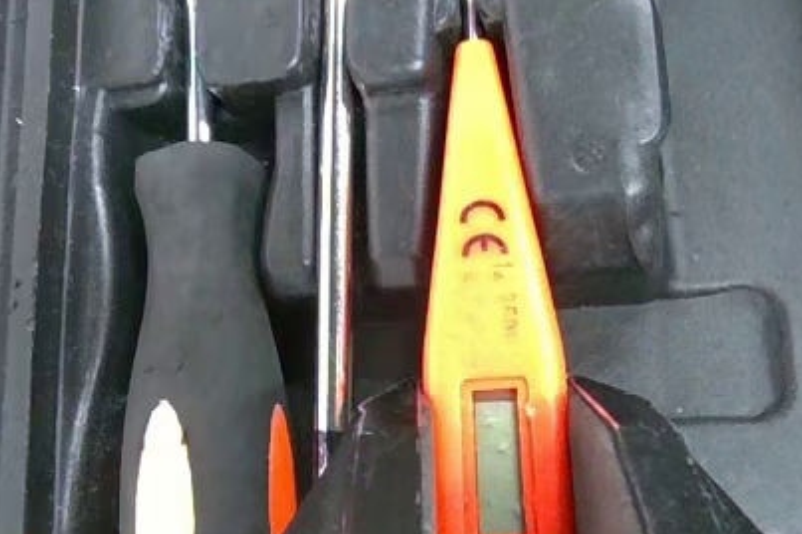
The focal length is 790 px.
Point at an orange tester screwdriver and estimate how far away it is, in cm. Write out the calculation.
Location: (494, 283)
Endpoints: (433, 433), (569, 429)
Apparent size = sqrt((569 - 433)^2 + (433 - 429)^2) = 136 px
Physical size: about 1.6 cm
Distance from the camera = focal length * physical size / apparent size = 790 * 1.6 / 136 = 9.3 cm
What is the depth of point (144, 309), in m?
0.112
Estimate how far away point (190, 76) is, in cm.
11.9
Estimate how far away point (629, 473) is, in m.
0.074
